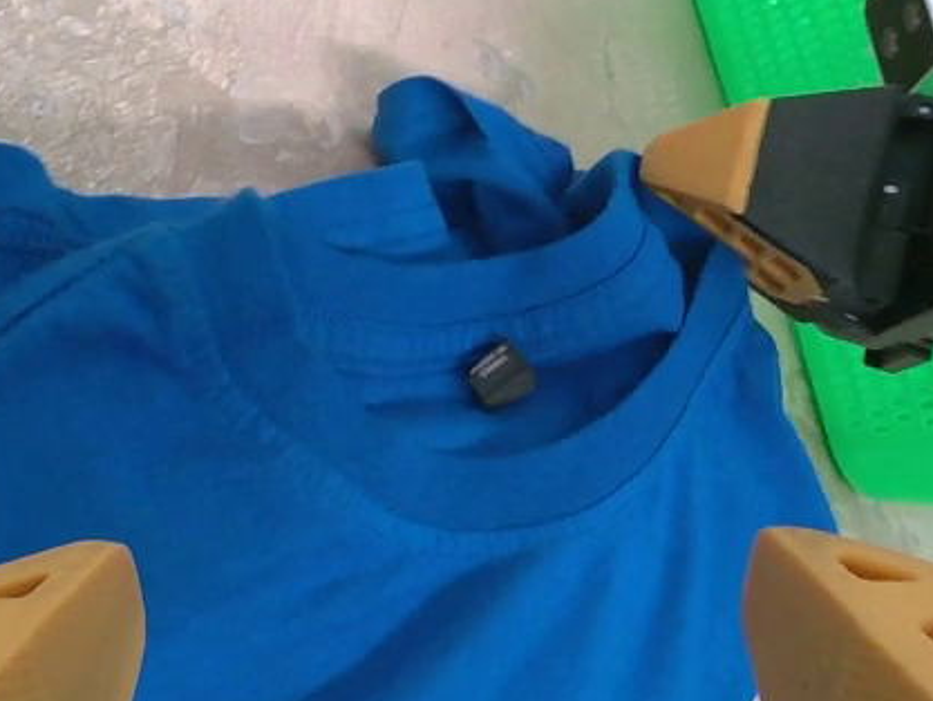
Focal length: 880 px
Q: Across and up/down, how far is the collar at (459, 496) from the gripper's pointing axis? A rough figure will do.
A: 1cm right, then 6cm down
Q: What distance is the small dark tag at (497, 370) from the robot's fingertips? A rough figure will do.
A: 13cm
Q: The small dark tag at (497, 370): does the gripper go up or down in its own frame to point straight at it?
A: down
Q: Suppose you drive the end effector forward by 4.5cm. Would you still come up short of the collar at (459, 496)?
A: yes
